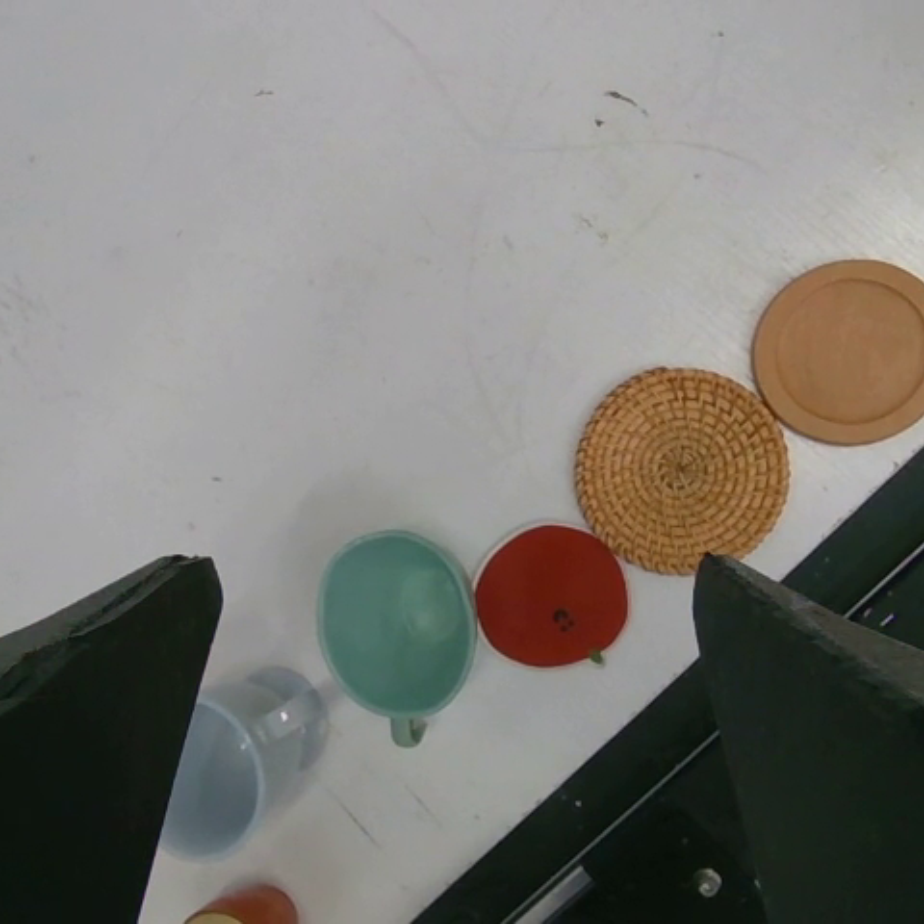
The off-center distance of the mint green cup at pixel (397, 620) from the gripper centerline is 3.3 cm left.
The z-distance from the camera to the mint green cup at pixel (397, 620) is 47.5 cm.
